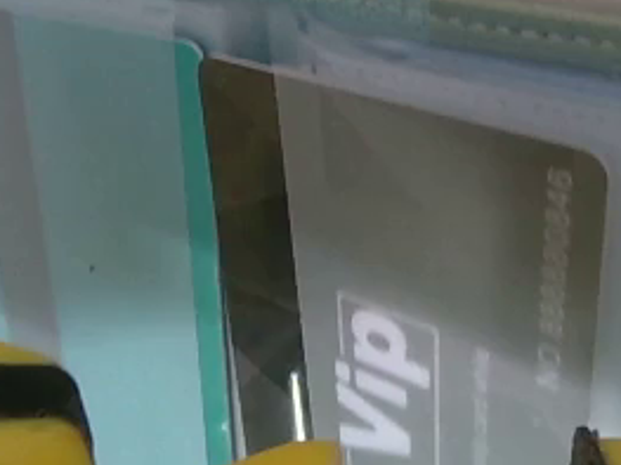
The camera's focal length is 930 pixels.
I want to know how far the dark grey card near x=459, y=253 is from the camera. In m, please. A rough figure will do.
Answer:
0.11 m
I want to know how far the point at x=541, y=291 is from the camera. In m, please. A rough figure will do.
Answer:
0.11 m
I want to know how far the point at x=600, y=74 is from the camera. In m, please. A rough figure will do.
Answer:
0.10 m
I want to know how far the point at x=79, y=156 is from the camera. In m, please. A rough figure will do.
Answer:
0.14 m
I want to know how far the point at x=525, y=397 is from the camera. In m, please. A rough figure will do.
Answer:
0.12 m
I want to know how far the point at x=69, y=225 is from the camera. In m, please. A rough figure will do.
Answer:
0.15 m
